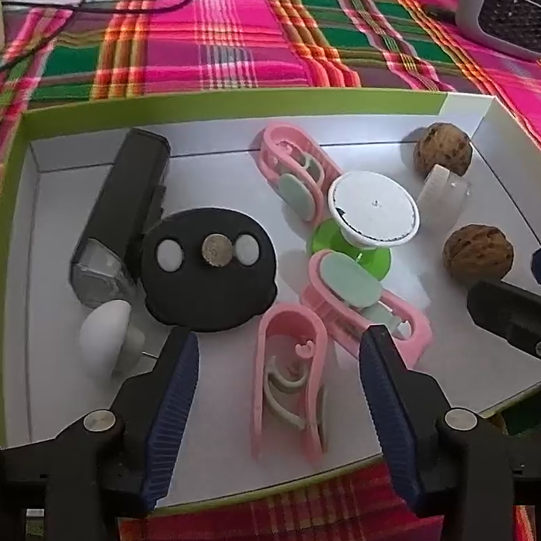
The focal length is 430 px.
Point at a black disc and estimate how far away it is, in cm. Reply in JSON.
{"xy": [209, 267], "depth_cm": 13.7}
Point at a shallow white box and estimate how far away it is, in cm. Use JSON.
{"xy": [478, 117], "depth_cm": 22.2}
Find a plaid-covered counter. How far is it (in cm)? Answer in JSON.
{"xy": [209, 47], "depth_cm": 24.8}
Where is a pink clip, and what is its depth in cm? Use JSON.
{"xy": [287, 382], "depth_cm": 12.1}
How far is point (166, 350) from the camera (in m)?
0.10
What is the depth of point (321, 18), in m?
0.32
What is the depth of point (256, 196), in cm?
18.4
